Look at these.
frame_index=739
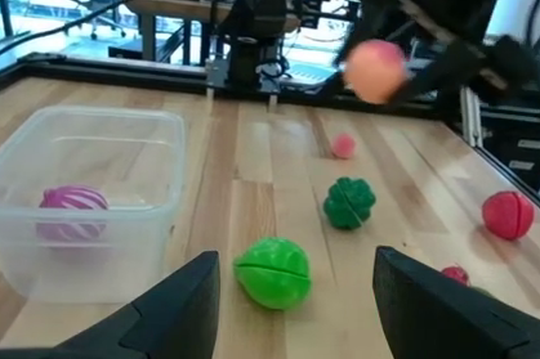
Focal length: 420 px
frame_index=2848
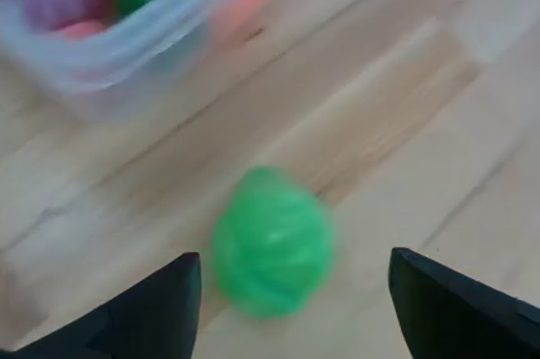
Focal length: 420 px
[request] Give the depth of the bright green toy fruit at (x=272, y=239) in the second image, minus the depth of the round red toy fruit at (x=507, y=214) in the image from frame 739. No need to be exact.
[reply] -0.26 meters
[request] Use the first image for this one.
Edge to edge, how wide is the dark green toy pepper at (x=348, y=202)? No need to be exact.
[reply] Around 0.04 meters
